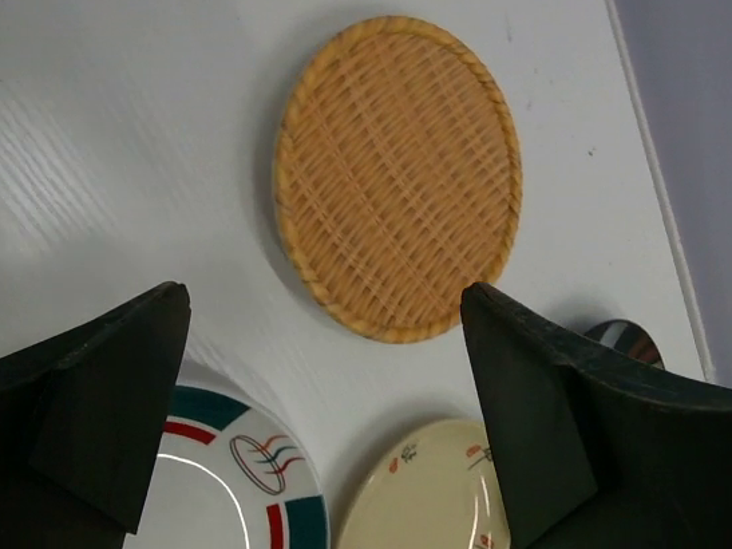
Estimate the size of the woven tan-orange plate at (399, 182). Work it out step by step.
Actual span ≈ 17.3 cm
Edges: (398, 16), (398, 342)
Span in pixels = 342 - 16 = 326 px
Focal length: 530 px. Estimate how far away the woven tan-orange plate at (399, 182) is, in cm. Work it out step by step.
Depth = focal length * actual span / span in pixels = 530 * 17.3 / 326 = 28.1 cm
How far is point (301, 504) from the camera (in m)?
0.255
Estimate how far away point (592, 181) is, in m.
0.431
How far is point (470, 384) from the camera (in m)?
0.348
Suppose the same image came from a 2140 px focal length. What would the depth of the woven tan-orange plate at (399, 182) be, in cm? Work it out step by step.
Depth = focal length * actual span / span in pixels = 2140 * 17.3 / 326 = 113.6 cm
